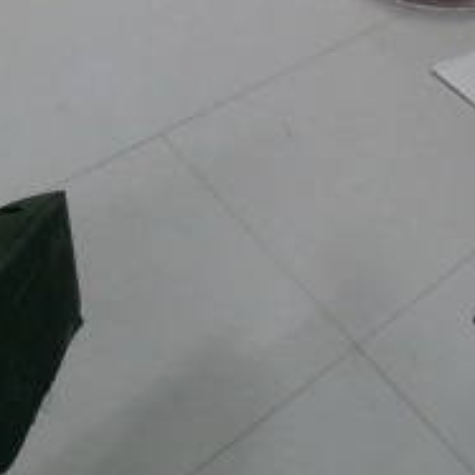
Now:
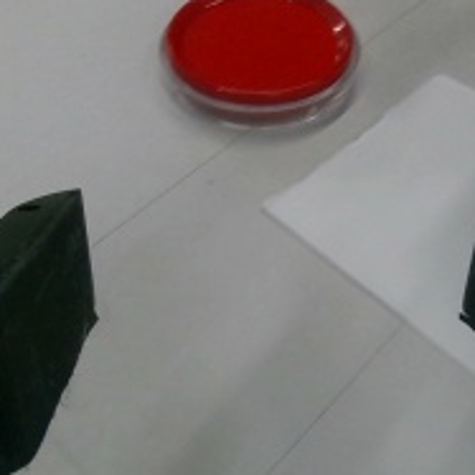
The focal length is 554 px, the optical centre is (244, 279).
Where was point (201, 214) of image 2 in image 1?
[375, 67]
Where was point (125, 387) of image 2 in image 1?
[308, 193]
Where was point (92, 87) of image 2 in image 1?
out of view
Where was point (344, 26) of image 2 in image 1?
out of view
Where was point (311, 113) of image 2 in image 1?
out of view
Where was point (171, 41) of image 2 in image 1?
out of view
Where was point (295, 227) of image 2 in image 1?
[464, 90]
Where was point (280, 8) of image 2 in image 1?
out of view
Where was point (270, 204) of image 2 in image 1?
[440, 68]
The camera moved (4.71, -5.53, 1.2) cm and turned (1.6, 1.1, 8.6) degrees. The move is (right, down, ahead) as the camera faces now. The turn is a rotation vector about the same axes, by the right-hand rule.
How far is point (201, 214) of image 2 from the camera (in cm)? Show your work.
Same point in image 1: (375, 67)
Lens distortion: small
With the camera's turn undone = (375, 67) rotated by (-1.6, -1.1, -8.6) degrees = (331, 69)
Disparity in y = 69 - 214 = -145 px
Pixels from centre = 69 - 279 = -210 px
Depth = (focal length * move down - pixels from centre * move ahead) / disparity = (554 * (-5.53) - (-210) * 1.2) / (-145) = (-3063.62 - (-252)) / (-145) = -2811.62 / (-145) = 19.4 cm
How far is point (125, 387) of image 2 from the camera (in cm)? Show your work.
Same point in image 1: (308, 193)
Lens distortion: small
With the camera's turn undone = (308, 193) rotated by (-1.6, -1.1, -8.6) degrees = (285, 201)
Disparity in y = 201 - 387 = -186 px
Pixels from centre = 201 - 279 = -78 px
Depth = (focal length * move down - pixels from centre * move ahead) / disparity = (554 * (-5.53) - (-78) * 1.2) / (-186) = (-3063.62 - (-93.6)) / (-186) = -2970.02 / (-186) = 16.0 cm
